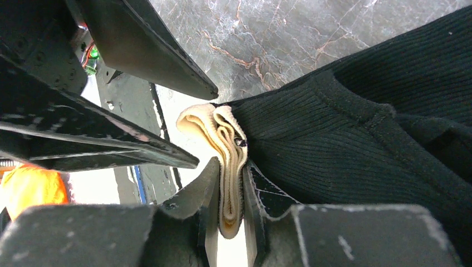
Input: Tell me if the fingertips are on the left or right side of the black ribbed cloth at (345, 144) as seen in the image. Format: JSON
Output: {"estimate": "left"}
Input: one word, left or right: which side of the small beige underwear at (220, 133) is the black ribbed cloth at (345, 144) on in the picture? Format: JSON
Output: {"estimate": "right"}
Input: The small beige underwear at (220, 133) stays put; to reach it, must the black ribbed cloth at (345, 144) move farther from the camera or closer to it? Format: JSON
Output: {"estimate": "farther"}
